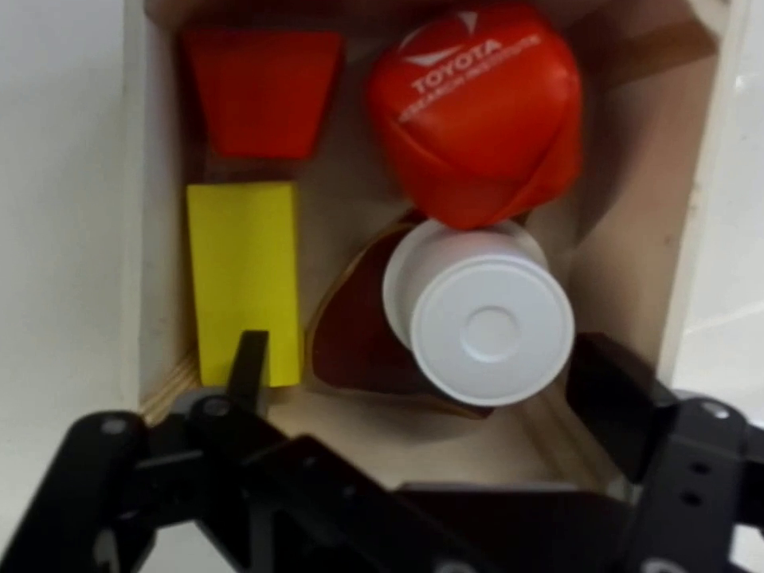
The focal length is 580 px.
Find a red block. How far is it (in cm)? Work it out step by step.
Pixel: (267, 91)
Opposite edges: (196, 93), (331, 96)
Size in the image = sqrt((331 - 196)^2 + (96 - 93)^2) = 135 px
Physical size: about 3.4 cm
Distance = focal length * physical size / size in the image = 580 * 3.4 / 135 = 14.6 cm
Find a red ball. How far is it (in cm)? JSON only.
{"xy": [478, 111], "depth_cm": 13.4}
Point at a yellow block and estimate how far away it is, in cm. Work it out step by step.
Pixel: (243, 271)
Opposite edges: (192, 288), (298, 282)
Size in the image = sqrt((298 - 192)^2 + (288 - 282)^2) = 106 px
Physical size: about 3.0 cm
Distance = focal length * physical size / size in the image = 580 * 3.0 / 106 = 16.4 cm
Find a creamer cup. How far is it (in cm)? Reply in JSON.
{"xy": [492, 334], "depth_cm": 13.6}
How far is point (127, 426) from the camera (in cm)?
10.9
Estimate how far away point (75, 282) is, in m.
0.21
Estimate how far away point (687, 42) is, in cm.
13.6
